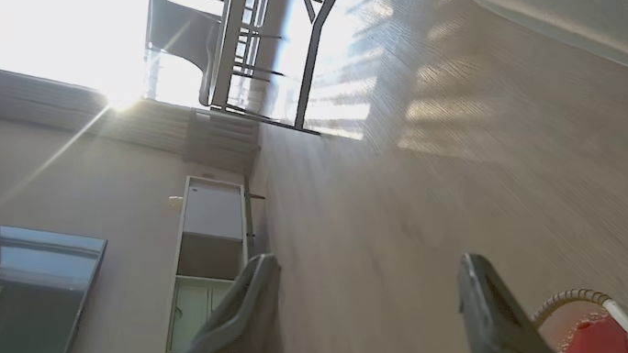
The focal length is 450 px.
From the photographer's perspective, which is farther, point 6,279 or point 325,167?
point 6,279

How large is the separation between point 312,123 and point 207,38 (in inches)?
73.07

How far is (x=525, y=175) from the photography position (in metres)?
0.687

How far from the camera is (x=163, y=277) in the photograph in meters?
2.850

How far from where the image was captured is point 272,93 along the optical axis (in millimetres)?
3242

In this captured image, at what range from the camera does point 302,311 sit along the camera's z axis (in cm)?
177.9

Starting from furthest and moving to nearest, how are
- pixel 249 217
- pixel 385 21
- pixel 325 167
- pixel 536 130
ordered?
1. pixel 249 217
2. pixel 325 167
3. pixel 385 21
4. pixel 536 130

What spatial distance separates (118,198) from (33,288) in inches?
40.35

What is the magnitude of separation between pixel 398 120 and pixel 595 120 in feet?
2.128

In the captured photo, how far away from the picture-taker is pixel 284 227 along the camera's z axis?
2295mm

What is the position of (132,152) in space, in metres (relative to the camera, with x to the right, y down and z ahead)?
(-1.533, -0.199, 4.061)

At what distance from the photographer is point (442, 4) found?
105.8 centimetres

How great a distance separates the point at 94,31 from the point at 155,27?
0.623m

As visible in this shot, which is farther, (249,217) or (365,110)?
(249,217)

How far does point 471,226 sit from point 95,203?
10.288ft

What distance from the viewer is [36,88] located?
388.3 cm

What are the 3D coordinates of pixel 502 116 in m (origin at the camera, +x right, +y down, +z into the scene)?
(0.333, -0.106, 0.770)

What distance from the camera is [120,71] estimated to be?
3.953 m

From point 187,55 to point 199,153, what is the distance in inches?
29.84

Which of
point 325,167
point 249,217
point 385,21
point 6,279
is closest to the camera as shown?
point 385,21

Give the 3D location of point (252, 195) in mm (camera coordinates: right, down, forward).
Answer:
(-415, 135, 3156)

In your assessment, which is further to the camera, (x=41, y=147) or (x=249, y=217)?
(x=41, y=147)

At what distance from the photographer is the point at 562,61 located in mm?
647
